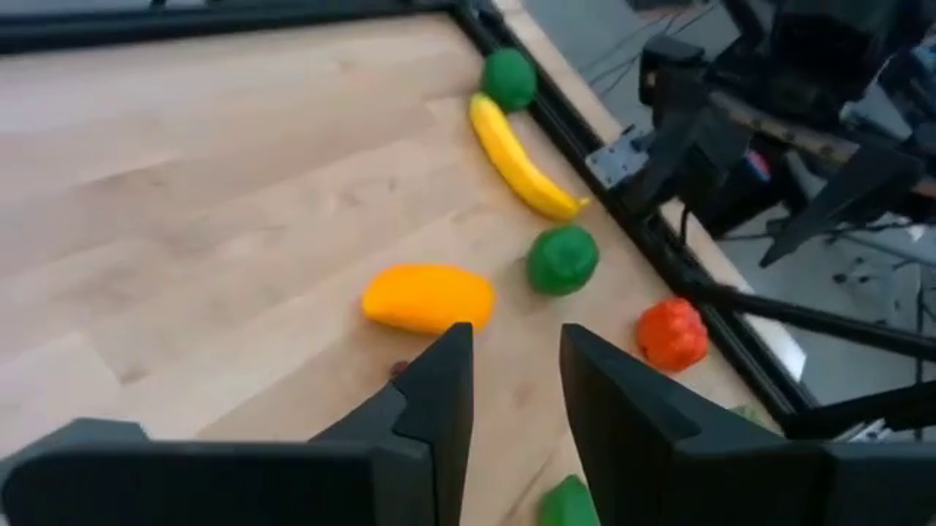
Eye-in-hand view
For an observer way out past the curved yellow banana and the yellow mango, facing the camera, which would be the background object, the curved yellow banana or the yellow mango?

the yellow mango

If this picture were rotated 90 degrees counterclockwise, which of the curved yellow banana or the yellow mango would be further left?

the curved yellow banana

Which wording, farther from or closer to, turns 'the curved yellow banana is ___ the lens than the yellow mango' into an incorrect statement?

closer to

